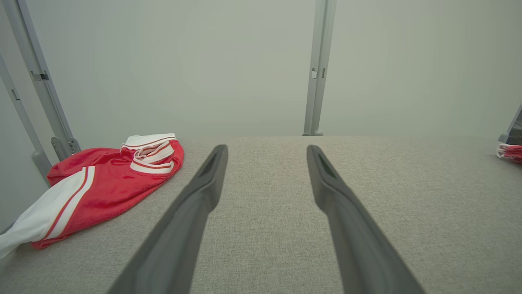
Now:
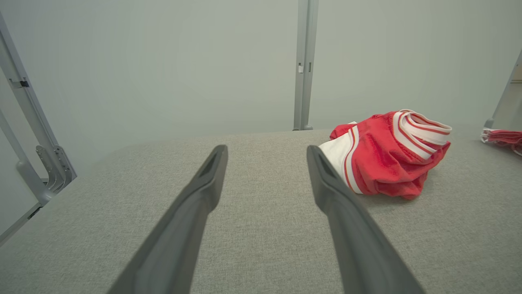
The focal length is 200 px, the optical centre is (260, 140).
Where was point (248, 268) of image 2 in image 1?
[262, 271]
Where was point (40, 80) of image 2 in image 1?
[60, 74]
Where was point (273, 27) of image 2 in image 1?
[288, 32]
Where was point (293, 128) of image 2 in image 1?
[302, 133]
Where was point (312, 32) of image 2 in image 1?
[327, 38]
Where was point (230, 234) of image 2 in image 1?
[243, 235]
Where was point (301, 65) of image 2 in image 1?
[314, 71]
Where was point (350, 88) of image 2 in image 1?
[362, 96]
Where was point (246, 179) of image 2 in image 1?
[259, 182]
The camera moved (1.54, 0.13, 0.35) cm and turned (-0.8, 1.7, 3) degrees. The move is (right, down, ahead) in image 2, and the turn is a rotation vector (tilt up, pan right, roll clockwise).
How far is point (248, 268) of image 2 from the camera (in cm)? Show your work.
Match in image 1: (262, 271)
Lens distortion: small
Corrected for the turn = (262, 271) rotated by (0.8, -1.7, -3) degrees = (263, 267)
Shift in x = 263 - 248 = 15 px
Pixels from centre = 263 - 260 = 3 px
Depth = (focal length · move right - pixels from centre · move ahead) / shift = (200 · 1.54 - 3 · 0.35) / 15 = (308 - 1.05) / 15 = 306.95 / 15 = 20.5 cm
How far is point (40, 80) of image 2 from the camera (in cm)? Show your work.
Match in image 1: (60, 74)
Lens distortion: too large to triangulate
Depth by eye ≈ 67.7 cm
